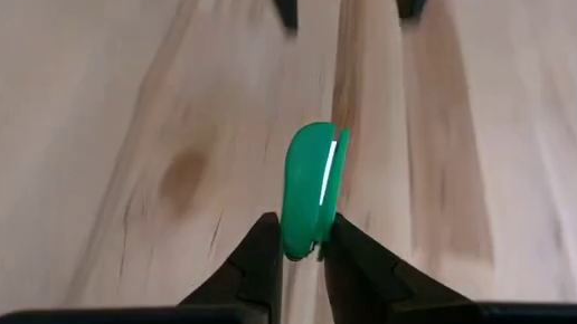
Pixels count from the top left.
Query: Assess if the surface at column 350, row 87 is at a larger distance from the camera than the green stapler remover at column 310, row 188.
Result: yes
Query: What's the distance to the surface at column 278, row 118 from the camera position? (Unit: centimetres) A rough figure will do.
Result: approx. 19 cm
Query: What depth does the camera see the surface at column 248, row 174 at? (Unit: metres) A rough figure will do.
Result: approx. 0.17 m
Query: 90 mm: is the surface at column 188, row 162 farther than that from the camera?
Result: yes
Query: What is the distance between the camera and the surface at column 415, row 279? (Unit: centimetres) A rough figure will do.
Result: approx. 7 cm
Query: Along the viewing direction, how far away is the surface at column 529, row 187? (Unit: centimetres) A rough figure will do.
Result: approx. 21 cm
